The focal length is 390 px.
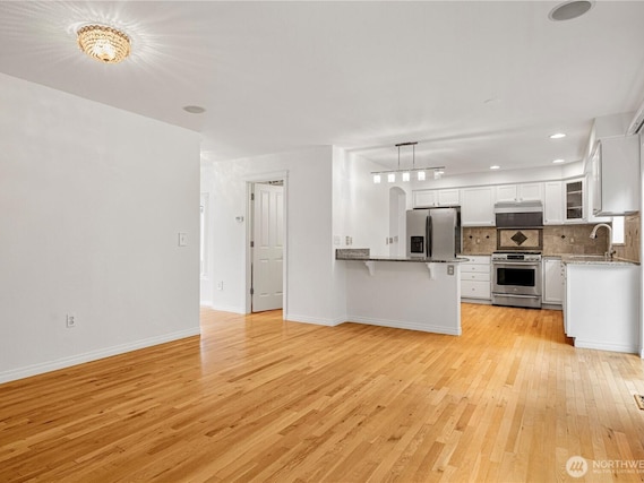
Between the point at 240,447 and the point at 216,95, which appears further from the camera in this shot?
the point at 216,95

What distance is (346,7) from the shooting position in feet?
7.12

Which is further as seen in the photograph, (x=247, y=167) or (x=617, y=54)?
(x=247, y=167)

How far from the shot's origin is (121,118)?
151 inches

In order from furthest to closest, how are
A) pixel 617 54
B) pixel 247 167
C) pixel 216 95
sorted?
pixel 247 167
pixel 216 95
pixel 617 54

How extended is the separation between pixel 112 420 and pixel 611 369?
4037mm

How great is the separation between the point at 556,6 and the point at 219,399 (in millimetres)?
3190

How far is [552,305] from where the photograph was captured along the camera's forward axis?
6713 mm

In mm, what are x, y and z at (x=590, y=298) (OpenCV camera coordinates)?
(2826, 598, 4211)

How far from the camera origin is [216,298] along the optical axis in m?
6.40

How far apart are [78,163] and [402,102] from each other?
3.05m

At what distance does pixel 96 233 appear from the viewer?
142 inches

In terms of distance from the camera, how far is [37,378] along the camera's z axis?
10.1 ft

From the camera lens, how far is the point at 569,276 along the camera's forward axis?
14.2ft

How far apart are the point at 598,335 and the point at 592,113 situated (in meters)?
2.29

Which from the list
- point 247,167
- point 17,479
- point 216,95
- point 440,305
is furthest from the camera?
point 247,167

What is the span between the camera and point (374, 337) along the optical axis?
4.61 meters

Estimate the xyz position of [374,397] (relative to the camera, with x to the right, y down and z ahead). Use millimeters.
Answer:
(372, 1127, 2817)

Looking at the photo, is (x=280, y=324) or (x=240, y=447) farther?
(x=280, y=324)

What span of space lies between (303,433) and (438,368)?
1693 millimetres

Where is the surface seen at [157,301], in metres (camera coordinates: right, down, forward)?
(-1.80, 0.66, 4.18)

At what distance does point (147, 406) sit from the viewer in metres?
2.60

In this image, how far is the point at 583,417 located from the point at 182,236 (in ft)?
13.1
